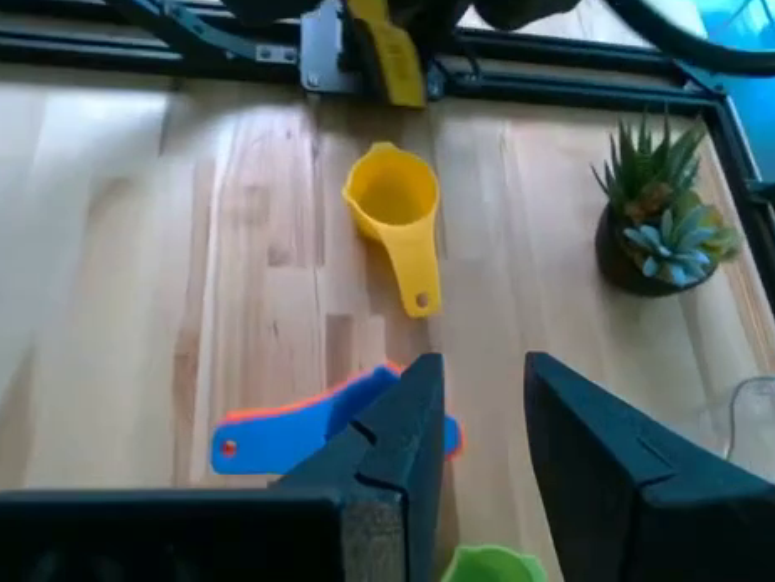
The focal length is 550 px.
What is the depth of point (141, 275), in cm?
39.5
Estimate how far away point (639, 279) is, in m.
0.429
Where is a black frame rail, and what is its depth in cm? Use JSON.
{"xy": [143, 59], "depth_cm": 45.3}
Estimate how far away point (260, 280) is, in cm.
41.3
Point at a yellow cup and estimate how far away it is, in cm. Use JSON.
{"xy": [391, 185], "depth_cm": 45.7}
